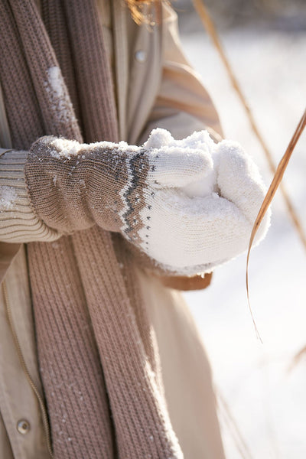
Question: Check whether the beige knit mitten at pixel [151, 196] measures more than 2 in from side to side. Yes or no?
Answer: Yes

